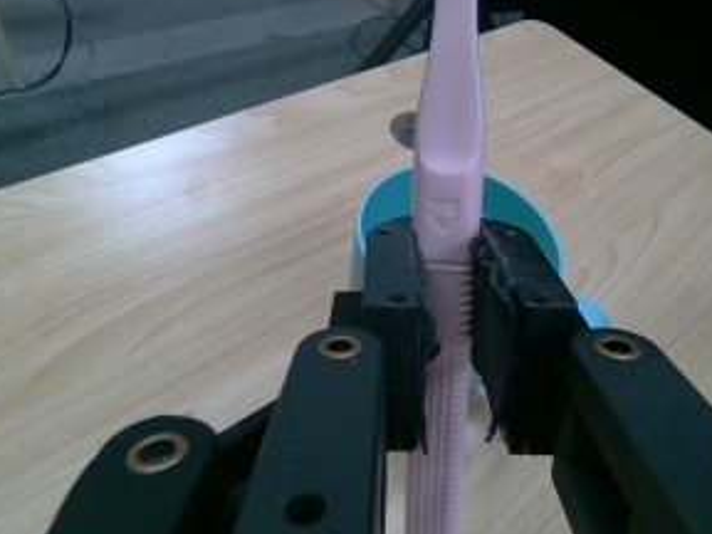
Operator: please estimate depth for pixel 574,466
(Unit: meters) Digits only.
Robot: 0.076
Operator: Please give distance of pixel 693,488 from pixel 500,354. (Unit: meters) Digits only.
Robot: 0.036
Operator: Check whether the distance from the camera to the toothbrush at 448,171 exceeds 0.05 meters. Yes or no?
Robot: yes
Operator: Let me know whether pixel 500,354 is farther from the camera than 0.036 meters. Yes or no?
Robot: yes
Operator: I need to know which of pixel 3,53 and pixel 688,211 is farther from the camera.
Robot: pixel 3,53
